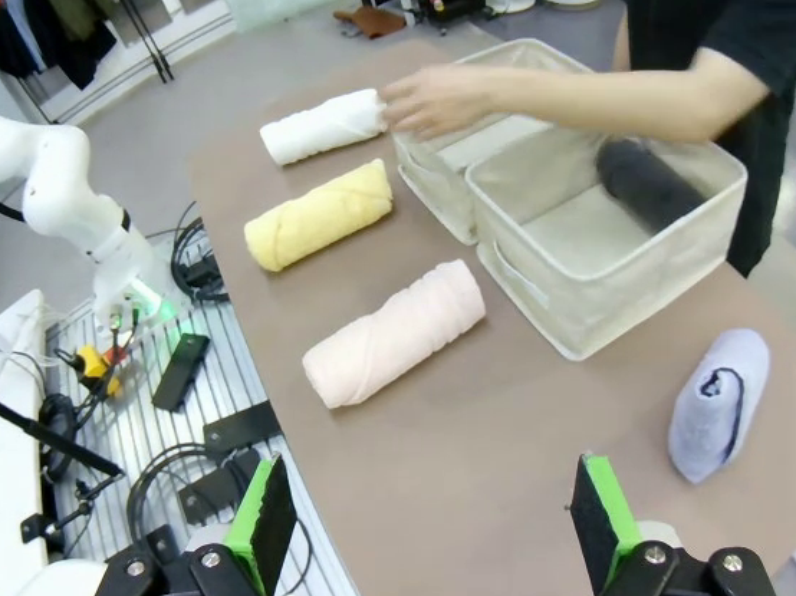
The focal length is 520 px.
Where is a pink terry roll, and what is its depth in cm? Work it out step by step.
Pixel: (358, 359)
Opposite edges: (316, 388), (475, 282)
Apparent span = √((475 − 316)² + (388 − 282)²) = 191 px
True span ≈ 21.2 cm
Depth = focal length × true span / apparent span = 520 × 21.2 / 191 = 57.7 cm
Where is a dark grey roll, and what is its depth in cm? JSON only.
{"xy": [637, 178], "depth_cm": 62.4}
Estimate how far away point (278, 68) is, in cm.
298.5
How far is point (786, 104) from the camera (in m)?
0.562
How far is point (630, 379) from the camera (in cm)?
55.6
